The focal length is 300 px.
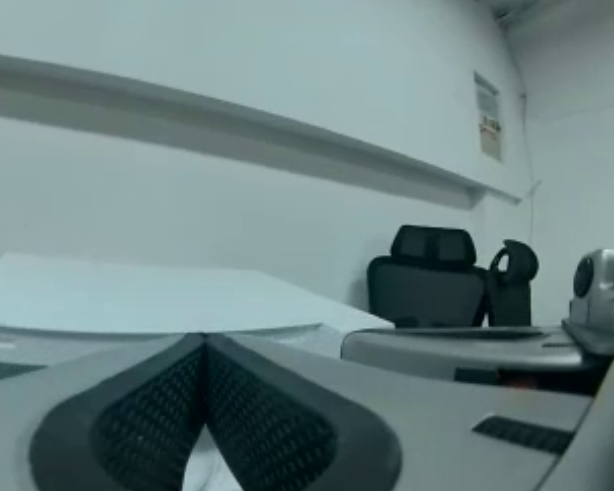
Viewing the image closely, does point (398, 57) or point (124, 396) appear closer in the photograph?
point (124, 396)

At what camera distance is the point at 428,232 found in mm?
1294

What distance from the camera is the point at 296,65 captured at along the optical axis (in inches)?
39.34

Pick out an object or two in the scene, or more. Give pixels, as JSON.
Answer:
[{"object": "microwave", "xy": [138, 287]}]

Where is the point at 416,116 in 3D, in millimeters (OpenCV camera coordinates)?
(545, -582, 1416)

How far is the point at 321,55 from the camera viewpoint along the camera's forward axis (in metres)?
1.063

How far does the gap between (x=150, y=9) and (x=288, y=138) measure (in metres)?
0.674

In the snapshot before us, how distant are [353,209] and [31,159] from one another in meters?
1.226

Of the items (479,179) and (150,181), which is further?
(479,179)

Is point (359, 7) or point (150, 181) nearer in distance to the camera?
point (150, 181)

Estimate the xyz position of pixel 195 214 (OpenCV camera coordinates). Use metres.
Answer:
(-0.357, -0.097, 0.945)

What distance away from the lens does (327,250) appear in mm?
1275

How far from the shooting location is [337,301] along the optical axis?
4.385ft

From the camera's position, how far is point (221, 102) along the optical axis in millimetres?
865

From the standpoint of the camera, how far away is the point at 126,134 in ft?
2.573

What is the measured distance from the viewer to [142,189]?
837 mm

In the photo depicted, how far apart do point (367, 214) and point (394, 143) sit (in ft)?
1.066

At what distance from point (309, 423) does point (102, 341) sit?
0.623ft
